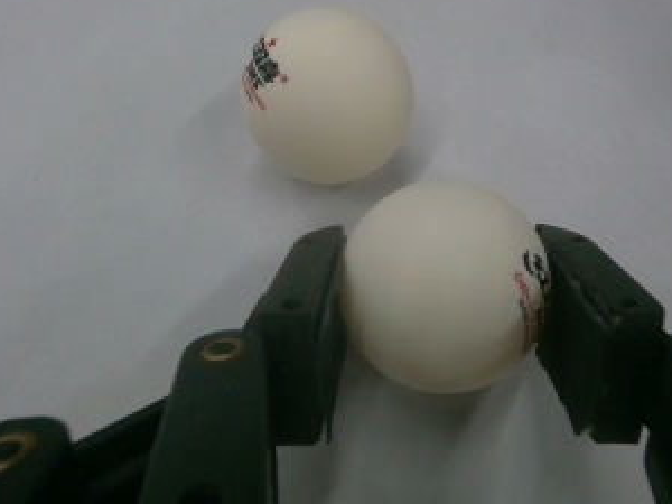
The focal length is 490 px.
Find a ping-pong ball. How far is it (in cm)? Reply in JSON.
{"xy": [446, 274], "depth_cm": 6.7}
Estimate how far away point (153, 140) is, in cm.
12.8
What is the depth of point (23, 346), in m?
0.099
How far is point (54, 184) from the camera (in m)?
0.117
